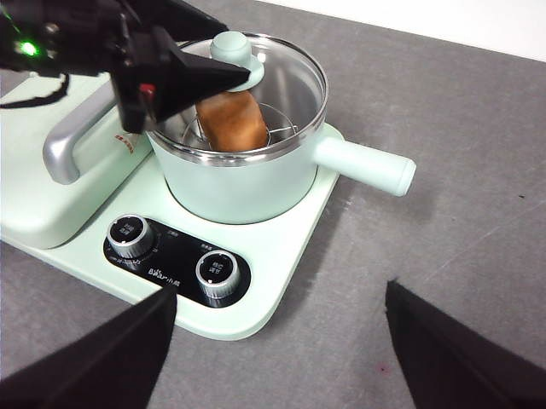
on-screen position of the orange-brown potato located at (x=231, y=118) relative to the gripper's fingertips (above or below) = Above
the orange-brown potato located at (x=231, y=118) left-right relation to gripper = Left
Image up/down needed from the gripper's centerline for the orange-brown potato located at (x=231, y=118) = Up
